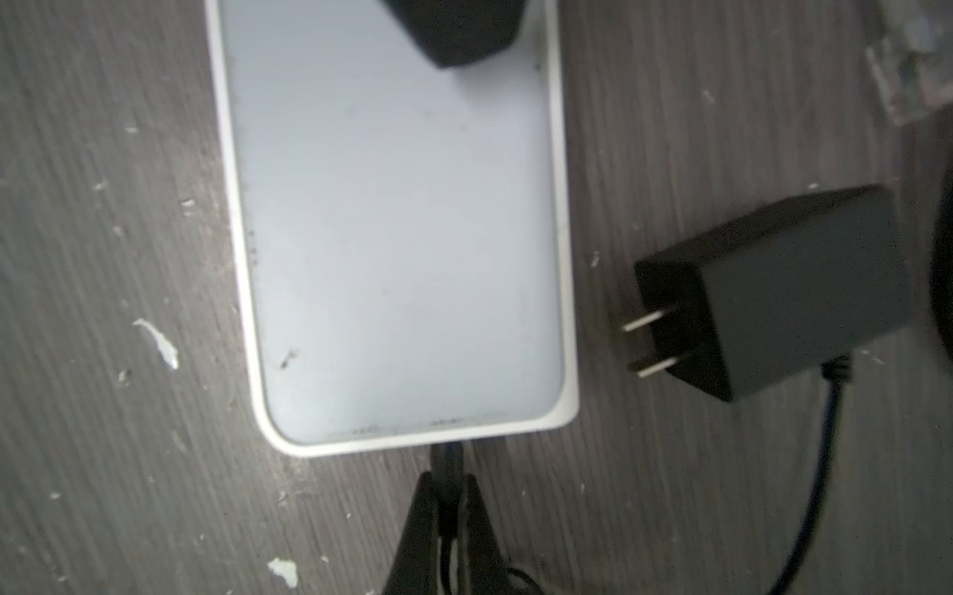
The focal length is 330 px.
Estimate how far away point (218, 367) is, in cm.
9.7
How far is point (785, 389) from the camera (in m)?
0.110
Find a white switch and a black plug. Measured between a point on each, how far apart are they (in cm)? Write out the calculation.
White switch: at (397, 232), depth ≈ 7.7 cm
Black plug: at (447, 466), depth ≈ 8.2 cm
Difference in the image plane ≈ 5.4 cm
Depth difference = 8.2 - 7.7 = 0.5 cm
Distance = √(difference in the image plane² + depth difference²) = √(5.4² + 0.5²) = 5.4 cm
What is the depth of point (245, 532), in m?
0.104
